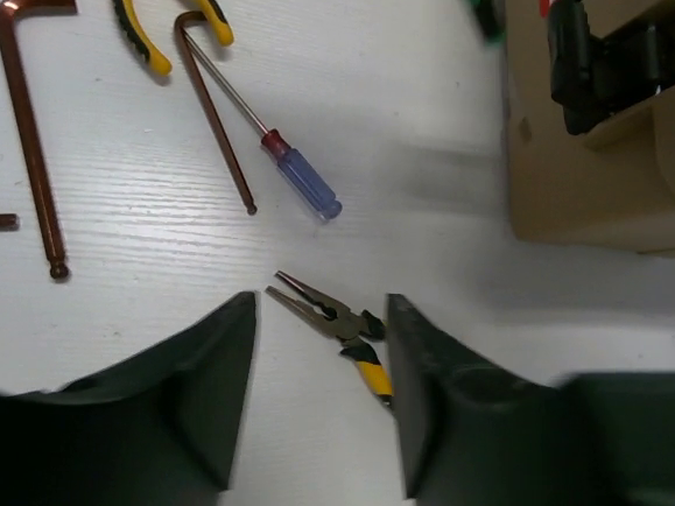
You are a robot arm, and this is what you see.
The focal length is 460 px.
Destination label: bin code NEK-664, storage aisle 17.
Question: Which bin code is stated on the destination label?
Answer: The bin code stated on the destination label is NEK-664.

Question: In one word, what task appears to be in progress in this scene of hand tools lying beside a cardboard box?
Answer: Packing

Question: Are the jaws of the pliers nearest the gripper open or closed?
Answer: The jaws of those pliers are slightly open.

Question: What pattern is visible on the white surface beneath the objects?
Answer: The white surface shows a faint, streaky pattern resembling wood grain.

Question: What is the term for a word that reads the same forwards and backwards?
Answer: Such a word is called a palindrome.

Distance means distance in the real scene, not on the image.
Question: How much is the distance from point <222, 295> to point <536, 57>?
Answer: 0.302 m

